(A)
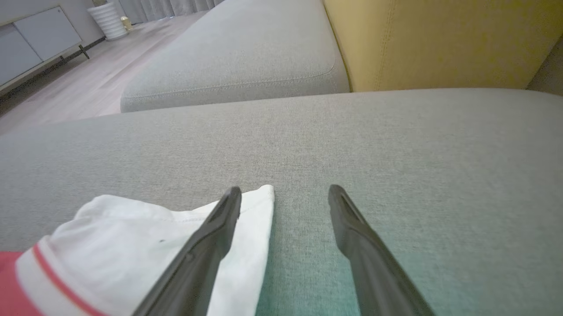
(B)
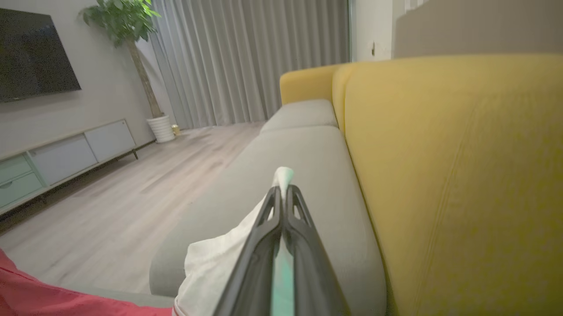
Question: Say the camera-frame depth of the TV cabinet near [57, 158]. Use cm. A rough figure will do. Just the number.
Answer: 178

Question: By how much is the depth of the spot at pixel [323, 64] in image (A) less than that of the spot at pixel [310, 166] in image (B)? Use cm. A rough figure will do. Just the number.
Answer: 34

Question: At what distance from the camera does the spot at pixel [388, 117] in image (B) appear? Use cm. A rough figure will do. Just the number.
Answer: 47

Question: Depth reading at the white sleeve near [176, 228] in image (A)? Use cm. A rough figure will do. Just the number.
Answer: 14

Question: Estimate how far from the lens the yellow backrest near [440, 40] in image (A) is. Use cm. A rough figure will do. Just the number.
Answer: 32

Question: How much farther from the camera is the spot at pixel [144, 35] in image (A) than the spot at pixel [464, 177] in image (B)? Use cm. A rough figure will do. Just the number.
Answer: 224

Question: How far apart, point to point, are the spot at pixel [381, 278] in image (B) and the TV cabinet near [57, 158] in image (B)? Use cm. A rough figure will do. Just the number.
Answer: 254

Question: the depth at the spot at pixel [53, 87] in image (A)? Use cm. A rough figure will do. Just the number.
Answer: 175

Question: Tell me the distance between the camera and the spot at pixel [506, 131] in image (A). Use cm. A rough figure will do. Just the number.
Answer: 21

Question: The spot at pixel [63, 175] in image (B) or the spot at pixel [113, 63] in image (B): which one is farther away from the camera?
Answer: spot at pixel [113, 63] in image (B)

